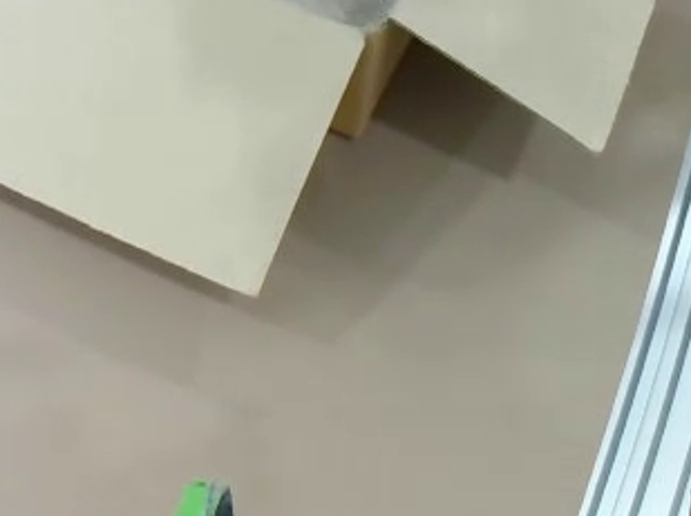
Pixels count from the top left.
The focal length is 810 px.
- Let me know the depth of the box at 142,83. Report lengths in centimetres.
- 36.5 centimetres.
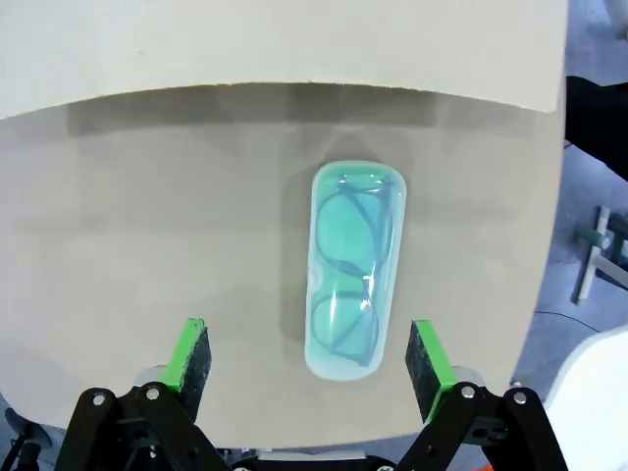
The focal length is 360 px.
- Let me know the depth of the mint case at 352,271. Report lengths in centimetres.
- 23.4 centimetres.
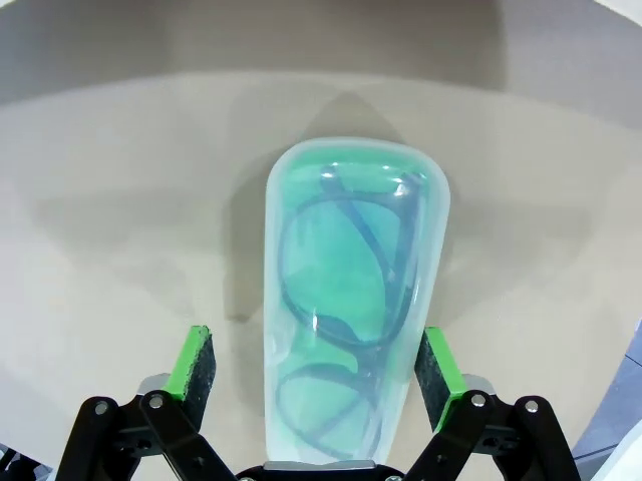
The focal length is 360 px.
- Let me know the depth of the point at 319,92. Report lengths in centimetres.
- 12.8 centimetres.
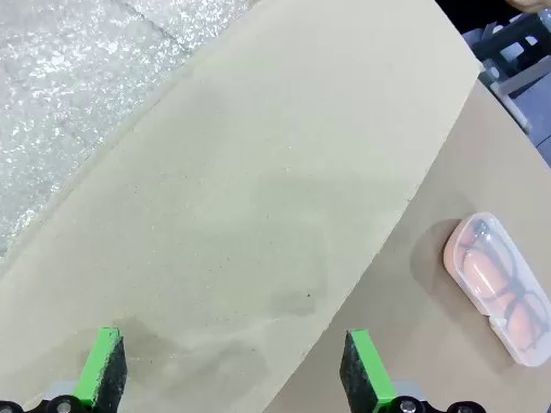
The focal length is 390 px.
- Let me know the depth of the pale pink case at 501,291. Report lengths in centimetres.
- 29.4 centimetres.
